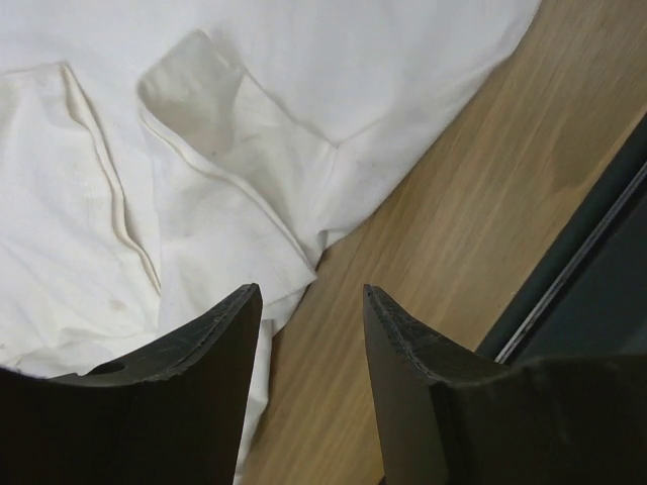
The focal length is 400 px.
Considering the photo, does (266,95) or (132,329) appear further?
(132,329)

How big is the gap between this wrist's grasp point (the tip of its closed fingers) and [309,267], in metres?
0.075

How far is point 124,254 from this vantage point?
261mm

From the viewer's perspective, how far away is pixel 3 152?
0.254 metres

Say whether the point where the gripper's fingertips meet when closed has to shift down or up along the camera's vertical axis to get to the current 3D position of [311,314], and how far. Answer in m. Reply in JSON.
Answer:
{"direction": "down", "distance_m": 0.027}

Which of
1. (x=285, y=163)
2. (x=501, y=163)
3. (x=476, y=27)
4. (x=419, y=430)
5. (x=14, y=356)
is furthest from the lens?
(x=14, y=356)

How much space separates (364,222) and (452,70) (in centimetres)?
8.9

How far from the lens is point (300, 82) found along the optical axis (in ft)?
0.670

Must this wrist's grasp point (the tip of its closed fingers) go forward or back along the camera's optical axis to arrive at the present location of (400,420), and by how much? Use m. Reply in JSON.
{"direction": "back", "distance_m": 0.069}

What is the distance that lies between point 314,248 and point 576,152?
141 millimetres

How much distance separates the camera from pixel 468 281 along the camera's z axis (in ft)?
0.738

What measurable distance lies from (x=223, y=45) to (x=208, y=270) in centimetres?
13.2

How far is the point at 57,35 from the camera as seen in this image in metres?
0.223

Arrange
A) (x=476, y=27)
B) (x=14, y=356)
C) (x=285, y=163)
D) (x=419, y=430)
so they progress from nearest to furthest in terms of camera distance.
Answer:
(x=419, y=430)
(x=476, y=27)
(x=285, y=163)
(x=14, y=356)

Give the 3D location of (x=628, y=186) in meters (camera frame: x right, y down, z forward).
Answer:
(0.147, -0.030, 0.191)

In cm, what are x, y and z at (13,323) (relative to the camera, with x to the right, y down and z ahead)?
(-24.6, 6.0, 30.8)

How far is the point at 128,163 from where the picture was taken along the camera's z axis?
24.2cm

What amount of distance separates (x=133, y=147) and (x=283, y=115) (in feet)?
0.320

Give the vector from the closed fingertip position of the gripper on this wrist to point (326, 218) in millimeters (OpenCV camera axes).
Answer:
(6, -32, 69)

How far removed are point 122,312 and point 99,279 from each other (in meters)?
0.029

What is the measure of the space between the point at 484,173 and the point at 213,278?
17.4 centimetres

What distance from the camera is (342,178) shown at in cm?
21.1

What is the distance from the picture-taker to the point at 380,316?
0.108 metres

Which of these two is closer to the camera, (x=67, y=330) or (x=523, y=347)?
(x=523, y=347)

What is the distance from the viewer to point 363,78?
197mm

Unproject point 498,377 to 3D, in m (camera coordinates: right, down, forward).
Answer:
(0.018, 0.013, 0.040)

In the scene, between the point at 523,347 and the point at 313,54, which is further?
the point at 523,347
